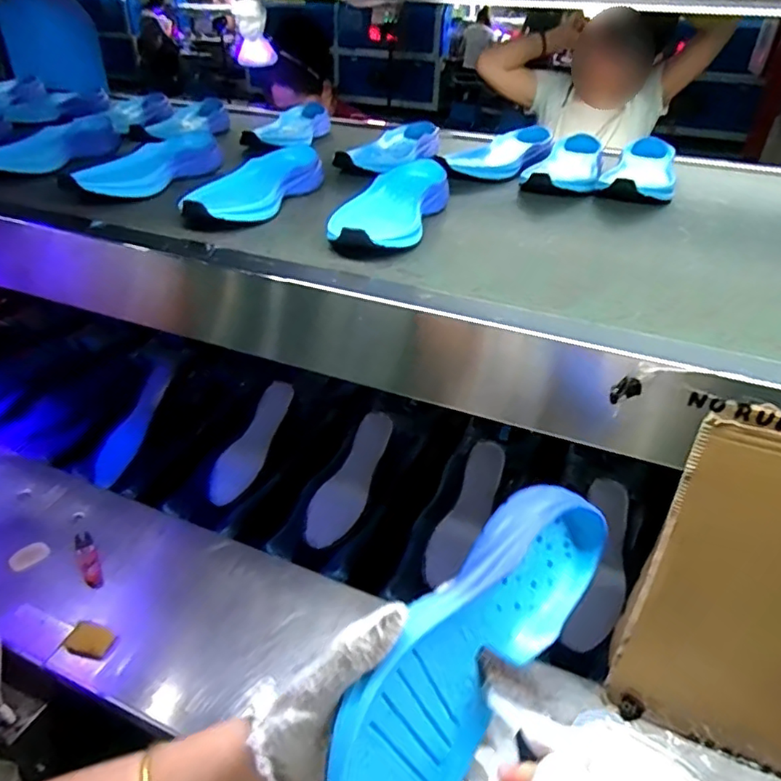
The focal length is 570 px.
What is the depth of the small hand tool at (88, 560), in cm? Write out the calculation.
Opposite edges: (81, 532), (95, 588)
Real span parallel to the image plane: about 7.9 cm
Span in the image = sqrt((95 - 81)^2 + (588 - 532)^2) = 58 px
Depth = focal length * real span / span in the image = 570 * 7.9 / 58 = 77.6 cm
